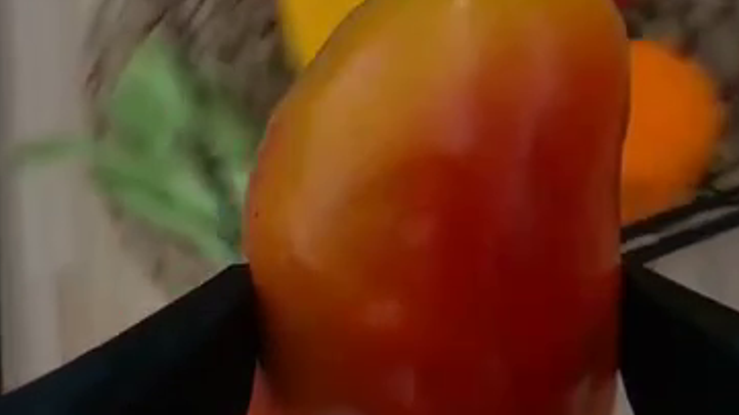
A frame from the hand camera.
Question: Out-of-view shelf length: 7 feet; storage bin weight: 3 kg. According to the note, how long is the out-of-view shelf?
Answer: The out-of-view shelf is 7 feet long.

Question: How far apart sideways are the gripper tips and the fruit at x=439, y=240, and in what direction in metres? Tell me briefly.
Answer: 0.003 metres left, approximately.

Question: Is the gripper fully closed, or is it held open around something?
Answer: It is held open around an object between its jaws.

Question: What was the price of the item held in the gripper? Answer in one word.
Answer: Unknown

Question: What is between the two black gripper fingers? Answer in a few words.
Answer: A shiny red and orange pepper-like item

